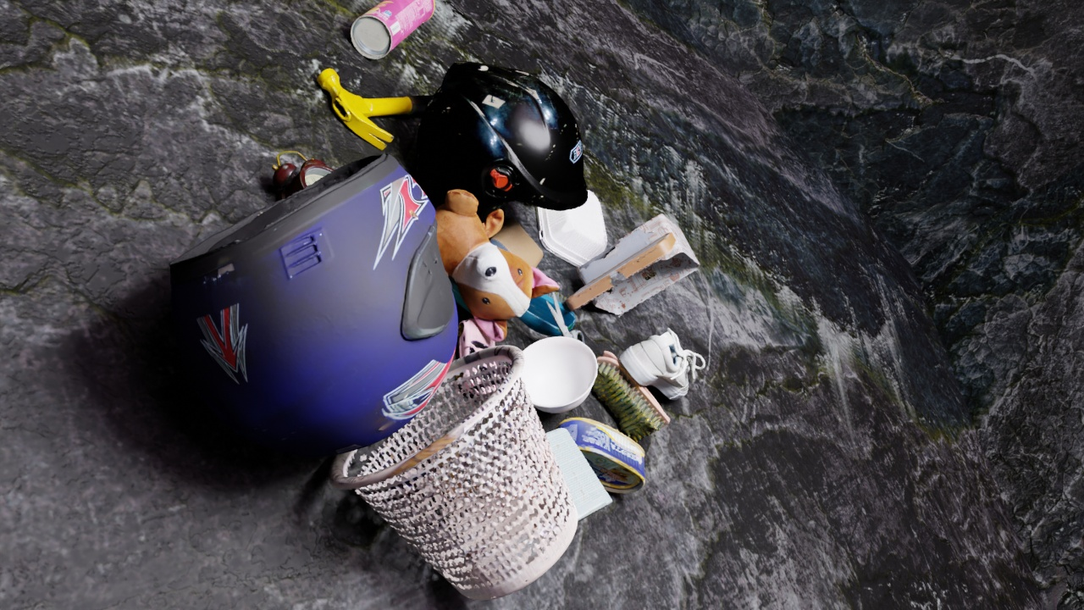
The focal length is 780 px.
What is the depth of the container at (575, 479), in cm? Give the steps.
Opposite edges: (555, 429), (596, 511)
Real size across the line of sight: about 11.3 cm
Size in pixels = sqrt((596 - 555)^2 + (511 - 429)^2) = 92 px
Distance from the camera = focal length * real size / size in pixels = 780 * 11.3 / 92 = 95.8 cm
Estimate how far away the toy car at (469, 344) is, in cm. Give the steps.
Opposite edges: (481, 319), (476, 395)
Real size across the line of sight: about 10.0 cm
Size in pixels = sqrt((481 - 476)^2 + (395 - 319)^2) = 76 px
Distance from the camera = focal length * real size / size in pixels = 780 * 10.0 / 76 = 102.6 cm
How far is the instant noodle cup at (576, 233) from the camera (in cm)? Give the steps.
Opposite edges: (539, 240), (603, 218)
Real size across the line of sight: about 12.0 cm
Size in pixels = sqrt((603 - 539)^2 + (240 - 218)^2) = 68 px
Distance from the camera = focal length * real size / size in pixels = 780 * 12.0 / 68 = 137.6 cm
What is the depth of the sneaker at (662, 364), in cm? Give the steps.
Opposite edges: (629, 346), (685, 395)
Real size across the line of sight: about 12.0 cm
Size in pixels = sqrt((685 - 629)^2 + (395 - 346)^2) = 74 px
Distance from the camera = focal length * real size / size in pixels = 780 * 12.0 / 74 = 126.5 cm
